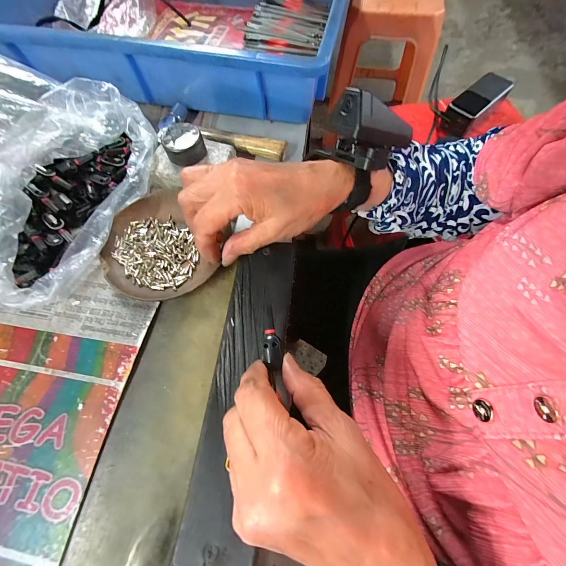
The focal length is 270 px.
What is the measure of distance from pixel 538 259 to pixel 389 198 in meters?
0.118

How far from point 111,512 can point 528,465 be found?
0.250 metres

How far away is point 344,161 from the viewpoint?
0.209 meters

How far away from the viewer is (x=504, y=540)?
6.15 inches

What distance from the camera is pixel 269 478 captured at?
0.116 metres

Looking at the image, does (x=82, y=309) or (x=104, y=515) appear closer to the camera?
(x=104, y=515)

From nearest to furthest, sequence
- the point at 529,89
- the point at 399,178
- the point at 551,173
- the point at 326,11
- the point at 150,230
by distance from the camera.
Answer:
the point at 551,173
the point at 399,178
the point at 150,230
the point at 326,11
the point at 529,89

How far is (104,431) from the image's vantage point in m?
0.205

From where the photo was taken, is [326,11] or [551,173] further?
[326,11]

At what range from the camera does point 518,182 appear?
0.205 metres

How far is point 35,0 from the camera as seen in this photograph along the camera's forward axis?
0.356 metres

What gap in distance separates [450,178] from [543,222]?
11.8 centimetres

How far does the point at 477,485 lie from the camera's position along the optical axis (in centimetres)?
17.2

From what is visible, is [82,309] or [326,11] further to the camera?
[326,11]

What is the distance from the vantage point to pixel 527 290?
0.545 ft

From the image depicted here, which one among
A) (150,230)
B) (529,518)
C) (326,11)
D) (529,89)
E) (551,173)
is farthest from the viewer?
(529,89)

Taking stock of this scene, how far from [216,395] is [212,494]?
0.188 ft

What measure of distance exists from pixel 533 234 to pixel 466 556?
0.221 metres

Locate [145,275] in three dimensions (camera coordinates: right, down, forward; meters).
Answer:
(-0.119, -0.008, 0.238)

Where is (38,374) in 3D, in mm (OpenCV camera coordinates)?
(-194, 71, 223)

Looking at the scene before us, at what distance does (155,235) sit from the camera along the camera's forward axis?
0.851 feet

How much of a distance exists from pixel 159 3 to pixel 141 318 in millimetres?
515

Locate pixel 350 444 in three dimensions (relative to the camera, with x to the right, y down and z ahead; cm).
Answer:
(3.4, 8.0, 14.1)
